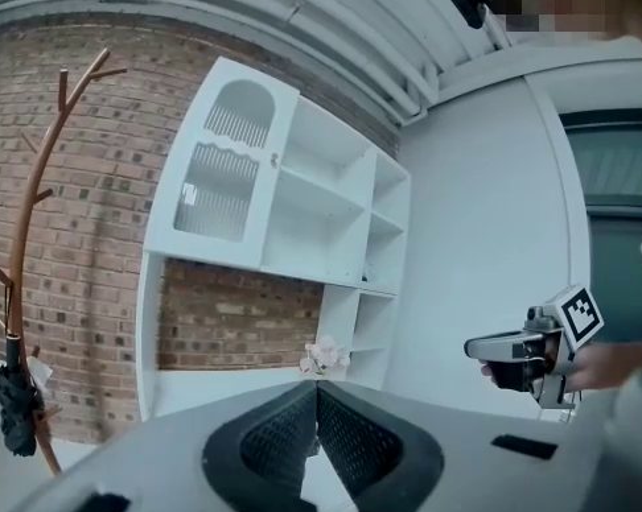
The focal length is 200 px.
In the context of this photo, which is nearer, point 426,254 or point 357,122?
point 426,254

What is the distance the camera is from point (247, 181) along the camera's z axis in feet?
1.737

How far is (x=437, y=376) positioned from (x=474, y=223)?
2.847ft

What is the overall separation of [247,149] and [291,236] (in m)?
0.414

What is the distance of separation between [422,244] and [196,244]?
3.950ft

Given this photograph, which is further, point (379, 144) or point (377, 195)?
point (379, 144)

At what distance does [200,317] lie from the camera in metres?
0.698

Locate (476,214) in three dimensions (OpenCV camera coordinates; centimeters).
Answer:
(86.3, -25.5, 96.8)

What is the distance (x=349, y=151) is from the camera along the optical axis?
2.972 ft

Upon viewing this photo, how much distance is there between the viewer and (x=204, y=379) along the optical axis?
2.008ft

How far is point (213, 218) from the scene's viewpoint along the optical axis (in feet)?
1.559

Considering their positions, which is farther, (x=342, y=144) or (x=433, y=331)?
(x=433, y=331)

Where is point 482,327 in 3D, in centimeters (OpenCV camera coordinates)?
(80.9, 33.1, 79.5)

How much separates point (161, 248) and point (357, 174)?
2.703 feet

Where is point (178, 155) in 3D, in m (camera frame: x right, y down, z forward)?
(-0.350, -0.265, 0.420)

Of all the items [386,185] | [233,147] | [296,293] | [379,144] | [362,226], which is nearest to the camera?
[233,147]

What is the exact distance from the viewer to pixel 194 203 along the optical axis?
450 millimetres

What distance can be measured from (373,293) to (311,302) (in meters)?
0.339

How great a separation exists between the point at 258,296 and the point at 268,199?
46.4 centimetres

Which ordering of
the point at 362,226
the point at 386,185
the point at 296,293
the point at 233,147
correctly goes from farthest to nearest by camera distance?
the point at 386,185 > the point at 296,293 > the point at 362,226 > the point at 233,147

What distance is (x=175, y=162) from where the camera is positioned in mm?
415

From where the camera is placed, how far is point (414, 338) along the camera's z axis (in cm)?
106.0

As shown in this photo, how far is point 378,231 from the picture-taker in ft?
3.406
